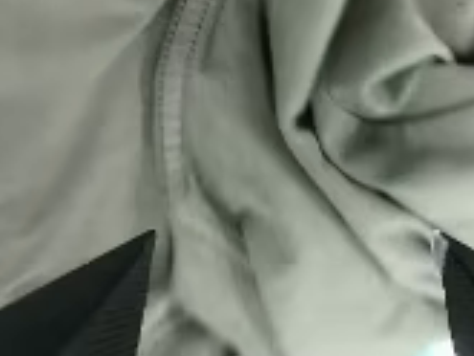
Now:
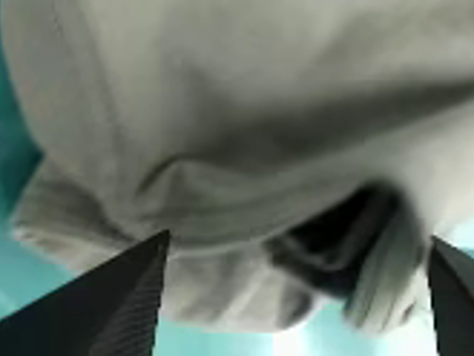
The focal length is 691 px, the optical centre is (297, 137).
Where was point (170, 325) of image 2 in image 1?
[300, 312]
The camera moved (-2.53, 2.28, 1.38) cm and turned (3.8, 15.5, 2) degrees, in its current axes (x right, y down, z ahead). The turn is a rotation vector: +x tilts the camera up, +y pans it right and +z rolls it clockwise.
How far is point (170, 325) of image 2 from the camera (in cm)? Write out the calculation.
Same point in image 1: (300, 312)
Lens distortion: small
Corrected for the turn = (300, 312) rotated by (-3.8, -15.5, -2) degrees = (114, 372)
Shift in x = 114 - 170 = -56 px
Pixels from centre = 114 - 297 = -183 px
Depth = (focal length · move right - pixels from centre · move ahead) / shift = (691 · (-2.53) - (-183) · 1.38) / (-56) = (-1748.23 - (-252.54)) / (-56) = -1495.69 / (-56) = 26.7 cm
